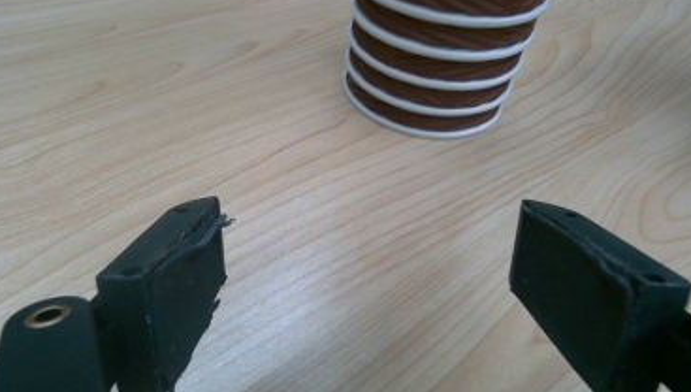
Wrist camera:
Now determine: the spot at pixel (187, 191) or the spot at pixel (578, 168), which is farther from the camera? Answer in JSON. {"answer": "spot at pixel (578, 168)"}
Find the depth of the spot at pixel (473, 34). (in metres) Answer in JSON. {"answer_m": 0.168}
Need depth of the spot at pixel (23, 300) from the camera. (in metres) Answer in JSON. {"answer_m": 0.125}
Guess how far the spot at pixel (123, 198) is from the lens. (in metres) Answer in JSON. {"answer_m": 0.158}
